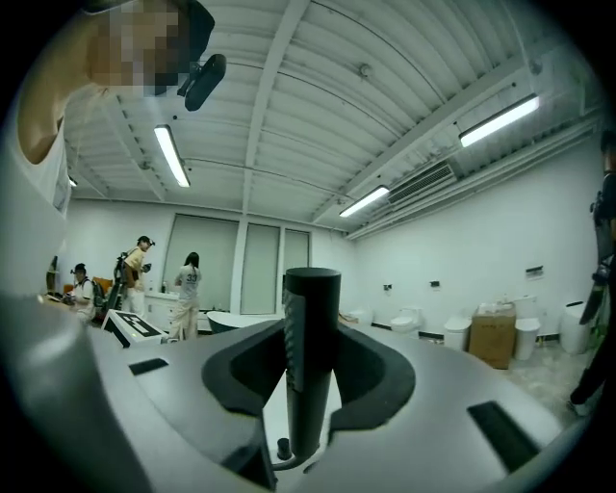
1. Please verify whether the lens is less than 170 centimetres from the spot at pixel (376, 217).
no
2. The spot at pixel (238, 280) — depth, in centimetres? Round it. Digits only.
286
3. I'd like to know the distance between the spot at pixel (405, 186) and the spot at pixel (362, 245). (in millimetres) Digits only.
2253
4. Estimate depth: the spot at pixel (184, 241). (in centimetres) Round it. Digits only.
262
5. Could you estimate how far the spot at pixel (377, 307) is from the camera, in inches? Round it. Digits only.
132
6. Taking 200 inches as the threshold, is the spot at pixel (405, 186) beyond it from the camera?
no
